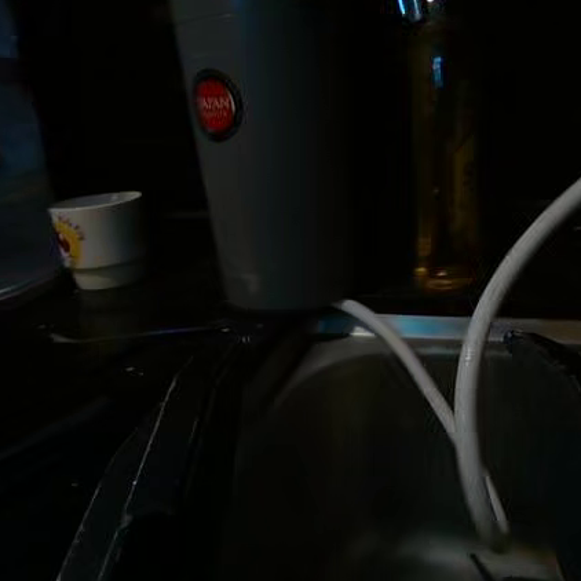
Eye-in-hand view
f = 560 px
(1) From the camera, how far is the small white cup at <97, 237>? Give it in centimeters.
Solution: In camera coordinates, the small white cup at <97, 237> has a depth of 51.2 cm.
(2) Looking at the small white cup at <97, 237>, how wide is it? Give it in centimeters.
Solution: The real-world width of the small white cup at <97, 237> is close to 7.4 cm.
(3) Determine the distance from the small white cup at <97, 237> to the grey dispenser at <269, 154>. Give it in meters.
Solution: The grey dispenser at <269, 154> lies at a distance from the small white cup at <97, 237> of about 0.214 m.
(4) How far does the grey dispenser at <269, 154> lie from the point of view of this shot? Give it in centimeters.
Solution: The camera is separated from the grey dispenser at <269, 154> by 39.3 cm.
